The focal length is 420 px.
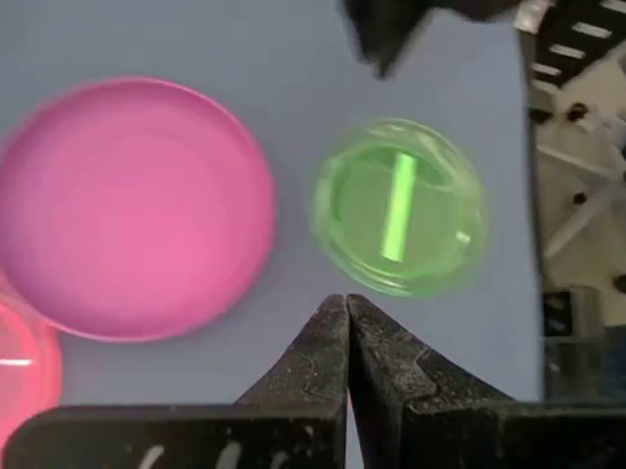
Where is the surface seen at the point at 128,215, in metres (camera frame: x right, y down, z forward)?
(-0.138, -0.014, 0.314)

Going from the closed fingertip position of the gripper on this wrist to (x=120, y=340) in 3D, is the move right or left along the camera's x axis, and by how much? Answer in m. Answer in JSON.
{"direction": "left", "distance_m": 0.135}

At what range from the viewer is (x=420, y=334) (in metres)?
0.34

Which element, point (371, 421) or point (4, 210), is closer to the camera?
point (371, 421)

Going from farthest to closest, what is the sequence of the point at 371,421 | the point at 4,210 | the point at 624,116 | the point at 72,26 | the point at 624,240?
the point at 624,240 → the point at 624,116 → the point at 72,26 → the point at 4,210 → the point at 371,421

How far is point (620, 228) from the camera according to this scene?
132.0cm

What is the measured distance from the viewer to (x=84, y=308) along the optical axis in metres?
0.29

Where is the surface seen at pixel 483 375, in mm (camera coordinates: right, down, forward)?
(140, 117, 345)

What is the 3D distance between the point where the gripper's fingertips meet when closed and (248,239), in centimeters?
22.1

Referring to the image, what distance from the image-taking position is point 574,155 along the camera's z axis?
138.5 centimetres

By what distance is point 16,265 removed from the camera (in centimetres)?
28.0

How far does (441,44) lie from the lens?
41.9 centimetres

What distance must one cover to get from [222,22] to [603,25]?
0.51 metres

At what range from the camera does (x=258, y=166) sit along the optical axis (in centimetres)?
32.9

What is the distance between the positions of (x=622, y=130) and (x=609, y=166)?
1.268 feet

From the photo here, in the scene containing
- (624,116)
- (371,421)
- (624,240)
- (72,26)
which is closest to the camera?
(371,421)

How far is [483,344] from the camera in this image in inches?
13.87

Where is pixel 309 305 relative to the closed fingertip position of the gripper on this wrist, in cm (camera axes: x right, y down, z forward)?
(-1.3, 3.5, 22.1)

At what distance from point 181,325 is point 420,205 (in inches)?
8.66

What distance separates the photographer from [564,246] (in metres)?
1.30

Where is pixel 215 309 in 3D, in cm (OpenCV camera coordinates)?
(-6.7, 5.2, 29.0)

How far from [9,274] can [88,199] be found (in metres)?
0.07

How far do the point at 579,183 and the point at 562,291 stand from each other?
48.75 inches

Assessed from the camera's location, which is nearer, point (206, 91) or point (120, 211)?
point (120, 211)

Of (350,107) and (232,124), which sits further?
(350,107)

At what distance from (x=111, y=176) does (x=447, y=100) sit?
0.31 meters

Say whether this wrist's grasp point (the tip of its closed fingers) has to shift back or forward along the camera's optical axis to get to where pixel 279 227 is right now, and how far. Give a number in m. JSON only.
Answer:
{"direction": "forward", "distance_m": 0.231}
